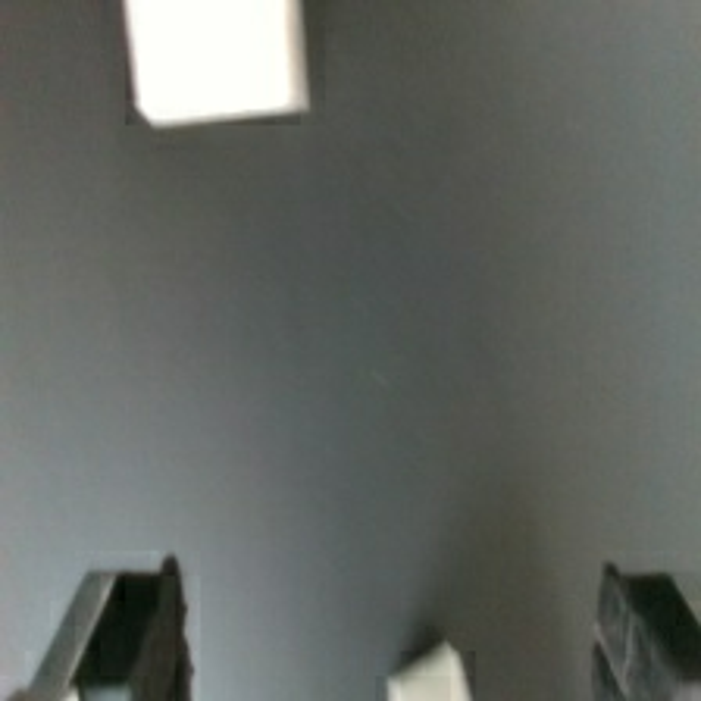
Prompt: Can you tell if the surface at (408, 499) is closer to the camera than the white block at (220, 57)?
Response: no

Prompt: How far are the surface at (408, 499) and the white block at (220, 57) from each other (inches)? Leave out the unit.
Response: 3.5

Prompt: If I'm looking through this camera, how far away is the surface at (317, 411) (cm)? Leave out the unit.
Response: 14.6

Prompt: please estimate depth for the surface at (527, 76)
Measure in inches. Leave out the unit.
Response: 5.2

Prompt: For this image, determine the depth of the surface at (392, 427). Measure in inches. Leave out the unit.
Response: 5.8

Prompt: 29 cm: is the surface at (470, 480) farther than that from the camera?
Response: no

